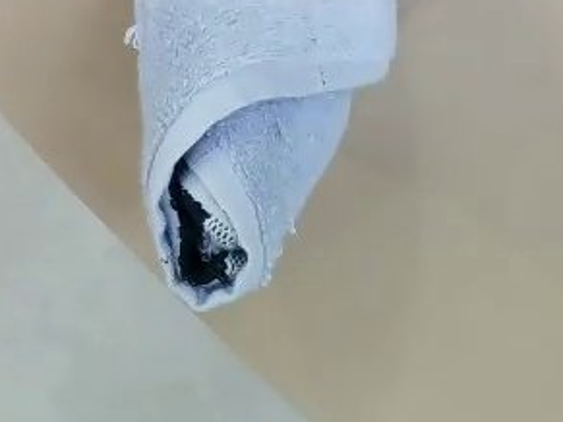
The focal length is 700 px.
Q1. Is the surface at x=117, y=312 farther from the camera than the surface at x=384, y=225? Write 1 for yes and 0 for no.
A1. 1

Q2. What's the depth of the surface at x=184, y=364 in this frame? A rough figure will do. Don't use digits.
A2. one hundred thirty-seven centimetres

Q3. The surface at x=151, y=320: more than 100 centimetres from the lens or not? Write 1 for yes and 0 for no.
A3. 1

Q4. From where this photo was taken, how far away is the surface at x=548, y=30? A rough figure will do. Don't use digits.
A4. thirty-one centimetres

